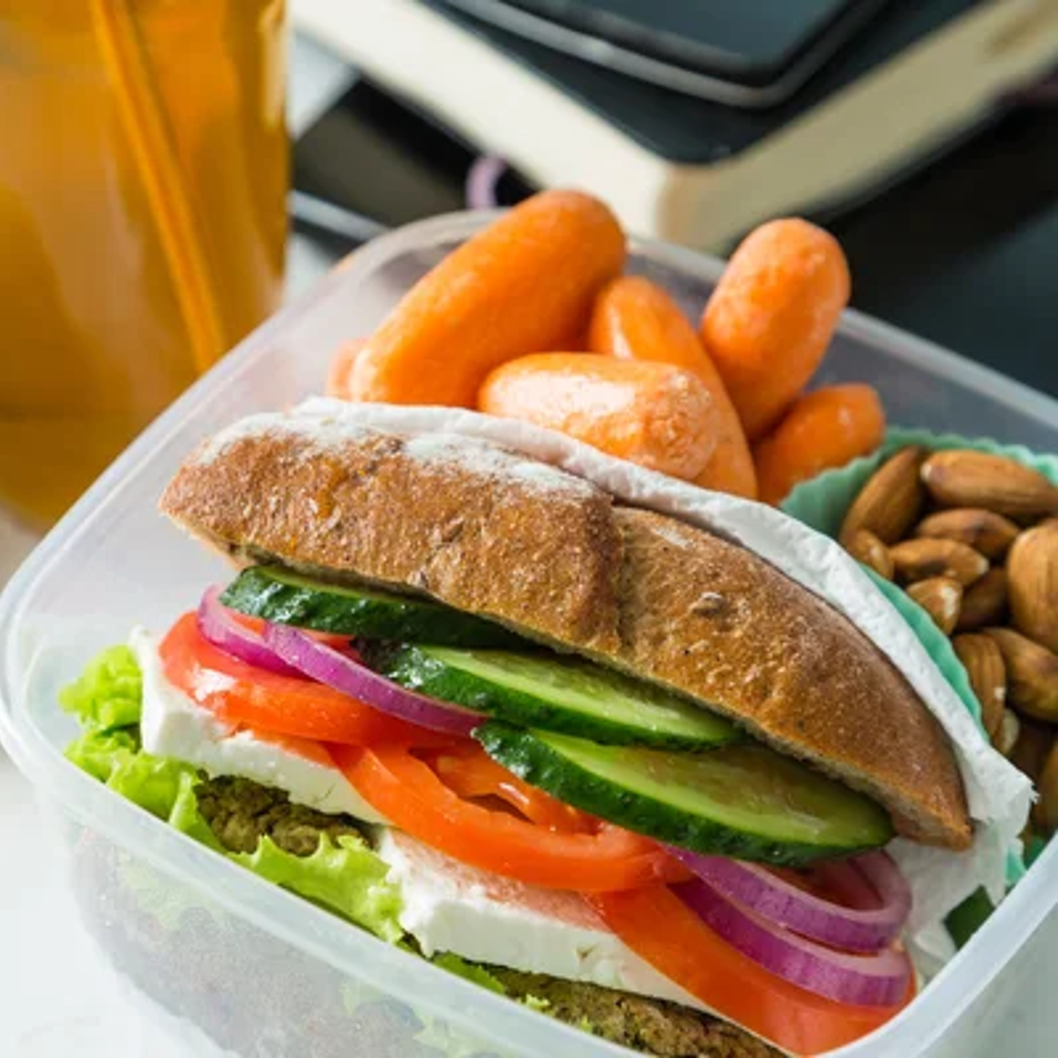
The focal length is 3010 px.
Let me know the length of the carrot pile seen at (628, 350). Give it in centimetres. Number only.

9.4

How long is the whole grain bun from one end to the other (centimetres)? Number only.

12.4

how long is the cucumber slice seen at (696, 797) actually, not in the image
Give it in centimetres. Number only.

6.5

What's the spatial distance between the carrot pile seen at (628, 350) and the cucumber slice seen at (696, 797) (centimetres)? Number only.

9.8

